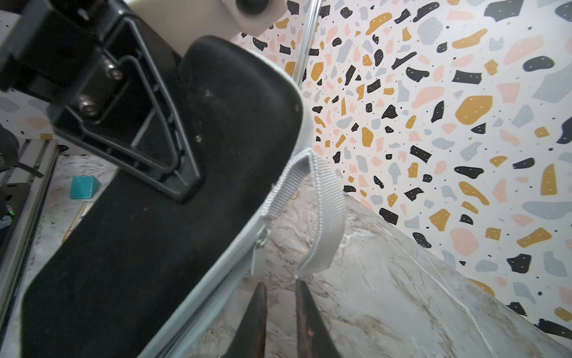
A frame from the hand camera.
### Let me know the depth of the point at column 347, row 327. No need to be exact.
29 cm from the camera.

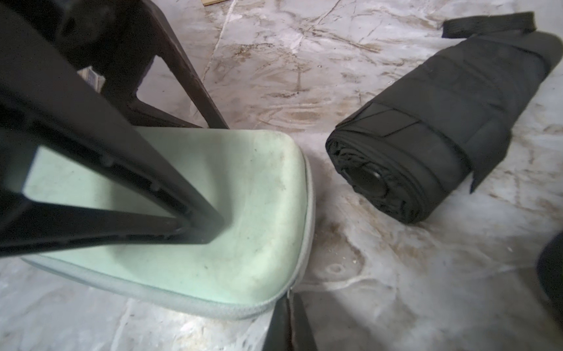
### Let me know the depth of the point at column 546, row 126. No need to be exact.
13 cm from the camera.

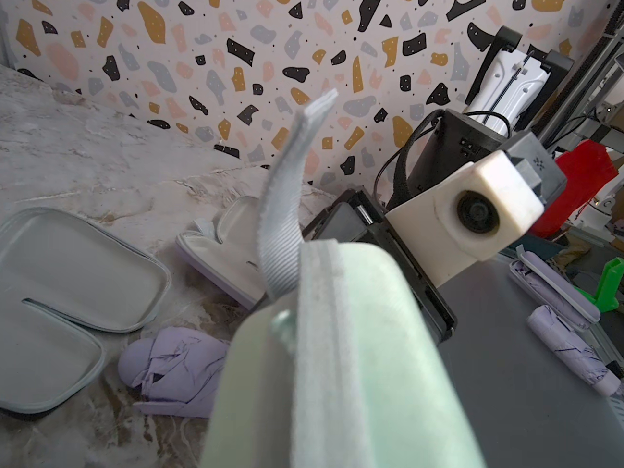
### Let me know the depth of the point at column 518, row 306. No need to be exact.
62 cm from the camera.

